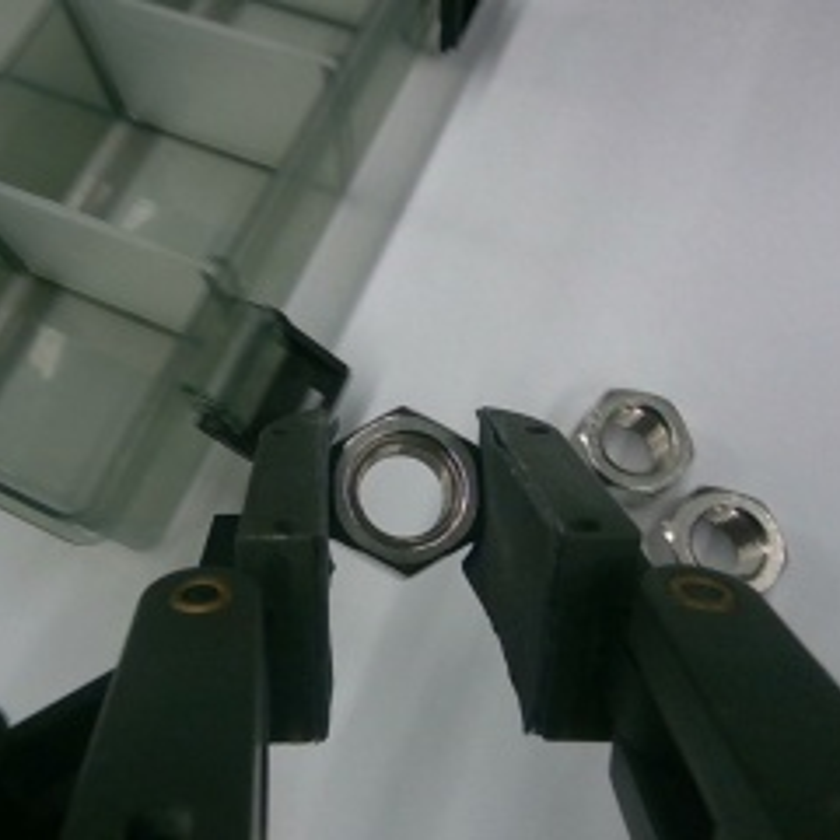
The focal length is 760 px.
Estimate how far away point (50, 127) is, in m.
0.17
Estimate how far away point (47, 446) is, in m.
0.17
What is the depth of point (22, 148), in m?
0.17
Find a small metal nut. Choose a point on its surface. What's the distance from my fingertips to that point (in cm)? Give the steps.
Where the fingertips would meet: at (407, 470), depth ~ 11.4 cm
Small metal nut: at (635, 411), depth ~ 15.4 cm
Forward = object depth - fingertip depth = 15.4 - 11.4 = 4.0 cm
Right of the fingertips ~ 5.0 cm
Down from the fingertips ~ -0.9 cm
Total distance = sqrt(forward**2 + right**2 + down**2) = sqrt(4.0**2 + 5.0**2 + (-0.9)**2) = 6.5 cm
